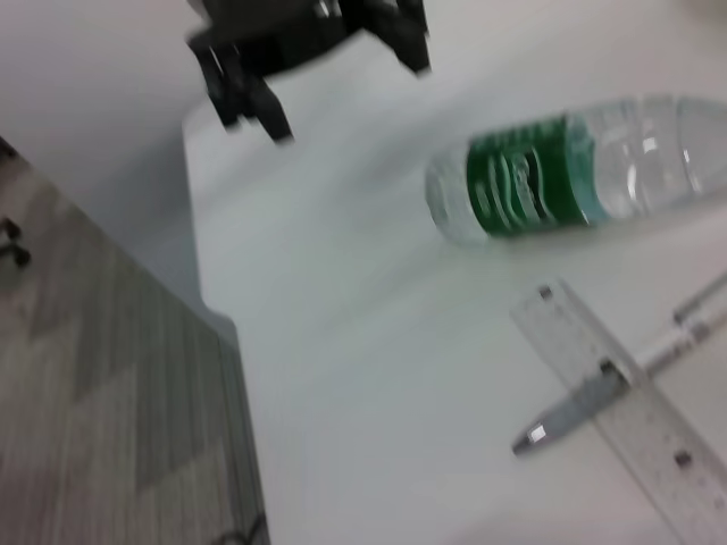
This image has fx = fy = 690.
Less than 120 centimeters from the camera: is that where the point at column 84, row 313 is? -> no
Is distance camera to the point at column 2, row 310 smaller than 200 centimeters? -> no
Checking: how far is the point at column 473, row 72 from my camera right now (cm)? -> 55 centimeters
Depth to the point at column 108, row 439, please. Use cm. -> 188 centimeters
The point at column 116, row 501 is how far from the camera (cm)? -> 170 centimeters
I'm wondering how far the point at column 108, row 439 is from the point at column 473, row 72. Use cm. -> 166 centimeters
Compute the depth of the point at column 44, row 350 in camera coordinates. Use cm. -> 241 centimeters
